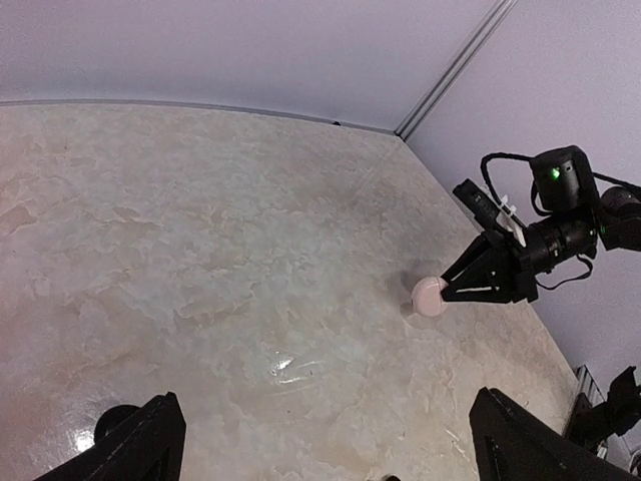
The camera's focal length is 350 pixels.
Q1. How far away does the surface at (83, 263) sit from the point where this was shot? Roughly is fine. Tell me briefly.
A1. Maybe 25 cm.

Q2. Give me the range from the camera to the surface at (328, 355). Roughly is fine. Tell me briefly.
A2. Somewhere near 33 cm.

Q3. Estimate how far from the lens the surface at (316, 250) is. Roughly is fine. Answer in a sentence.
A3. The depth is 42 cm.

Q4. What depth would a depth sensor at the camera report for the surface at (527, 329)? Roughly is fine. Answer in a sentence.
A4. The depth is 57 cm.

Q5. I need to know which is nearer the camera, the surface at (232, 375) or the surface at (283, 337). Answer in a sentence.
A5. The surface at (232, 375) is closer to the camera.

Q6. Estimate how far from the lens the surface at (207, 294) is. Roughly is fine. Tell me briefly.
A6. Close to 30 cm.

